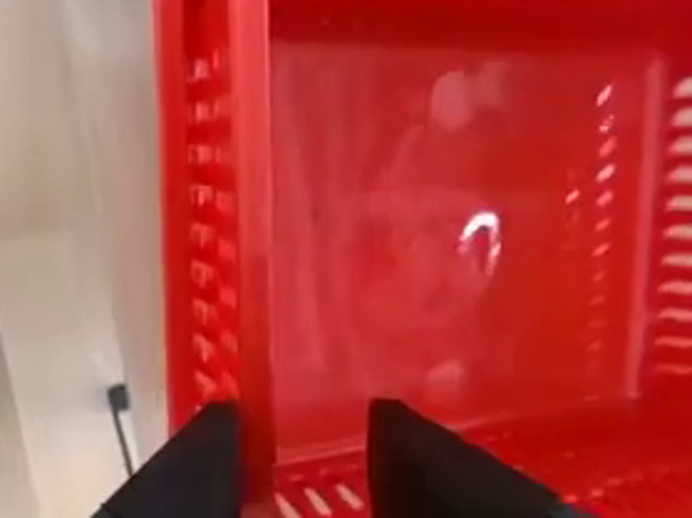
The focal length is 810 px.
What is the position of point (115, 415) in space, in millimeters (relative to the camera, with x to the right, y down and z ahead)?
(-96, 65, 323)

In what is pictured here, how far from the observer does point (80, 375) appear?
0.32m

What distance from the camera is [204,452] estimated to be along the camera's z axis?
0.09 m

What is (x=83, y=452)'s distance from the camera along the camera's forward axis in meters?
0.32

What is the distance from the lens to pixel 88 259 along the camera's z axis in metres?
0.31

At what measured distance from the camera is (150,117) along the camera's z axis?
1.039 ft

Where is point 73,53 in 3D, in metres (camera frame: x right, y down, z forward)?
(-0.105, -0.080, 0.304)

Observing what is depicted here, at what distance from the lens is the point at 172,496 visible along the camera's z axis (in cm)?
7.3

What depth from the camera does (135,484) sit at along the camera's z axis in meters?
0.08

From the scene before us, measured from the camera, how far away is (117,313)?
0.32 m

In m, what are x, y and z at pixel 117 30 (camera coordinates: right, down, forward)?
(-0.089, -0.089, 0.309)

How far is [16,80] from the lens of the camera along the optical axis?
297mm
